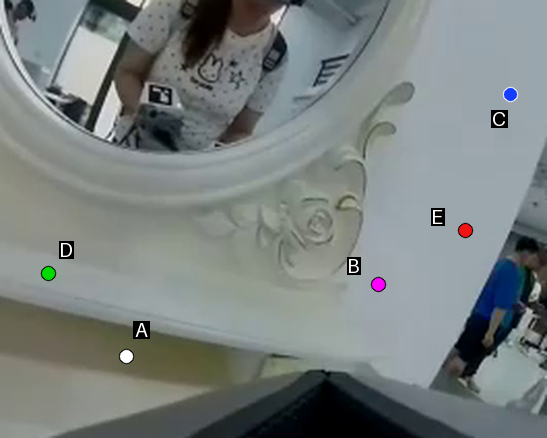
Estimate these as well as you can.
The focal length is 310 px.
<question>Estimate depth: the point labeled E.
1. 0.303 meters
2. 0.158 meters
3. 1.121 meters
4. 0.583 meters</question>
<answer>4. 0.583 meters</answer>
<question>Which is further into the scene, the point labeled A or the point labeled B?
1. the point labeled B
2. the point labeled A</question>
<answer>1. the point labeled B</answer>
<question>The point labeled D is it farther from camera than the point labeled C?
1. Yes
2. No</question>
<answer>2. No</answer>
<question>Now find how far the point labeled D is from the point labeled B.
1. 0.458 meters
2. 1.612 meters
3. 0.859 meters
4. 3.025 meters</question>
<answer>1. 0.458 meters</answer>
